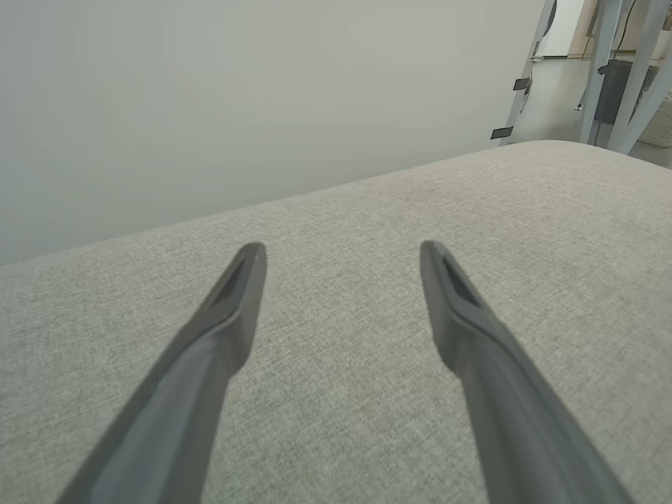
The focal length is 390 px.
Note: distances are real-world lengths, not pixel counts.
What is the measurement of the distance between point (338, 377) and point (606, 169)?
412 millimetres

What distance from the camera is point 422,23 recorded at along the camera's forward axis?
510 mm

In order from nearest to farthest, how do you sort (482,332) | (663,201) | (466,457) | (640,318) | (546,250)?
(482,332), (466,457), (640,318), (546,250), (663,201)

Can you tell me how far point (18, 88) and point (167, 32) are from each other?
14.5 cm

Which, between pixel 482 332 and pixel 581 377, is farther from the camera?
pixel 581 377

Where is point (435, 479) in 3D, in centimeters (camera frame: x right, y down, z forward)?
(3.1, 7.2, 12.7)

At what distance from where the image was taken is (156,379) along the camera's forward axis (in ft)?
0.22

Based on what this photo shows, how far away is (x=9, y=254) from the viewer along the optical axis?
15.59 inches

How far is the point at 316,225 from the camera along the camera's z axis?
10.25 inches

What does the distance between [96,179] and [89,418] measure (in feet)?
1.16

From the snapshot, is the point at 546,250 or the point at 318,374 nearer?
the point at 318,374

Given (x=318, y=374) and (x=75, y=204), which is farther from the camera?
(x=75, y=204)

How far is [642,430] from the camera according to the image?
148mm

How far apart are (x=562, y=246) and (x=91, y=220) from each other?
457 mm

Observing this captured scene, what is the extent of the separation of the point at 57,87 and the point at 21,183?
0.342 feet

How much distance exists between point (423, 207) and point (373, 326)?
0.14 meters

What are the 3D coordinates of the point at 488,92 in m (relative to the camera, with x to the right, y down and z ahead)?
(0.256, -0.269, 0.642)

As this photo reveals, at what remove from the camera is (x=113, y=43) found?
34.9 centimetres

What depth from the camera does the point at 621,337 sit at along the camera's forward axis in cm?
18.9

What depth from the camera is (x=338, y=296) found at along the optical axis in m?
0.20

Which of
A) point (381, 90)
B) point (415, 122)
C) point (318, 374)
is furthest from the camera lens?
point (415, 122)

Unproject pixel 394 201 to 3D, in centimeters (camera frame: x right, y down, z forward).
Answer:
(4.6, -4.0, 30.6)

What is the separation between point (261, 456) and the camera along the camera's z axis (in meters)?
0.13
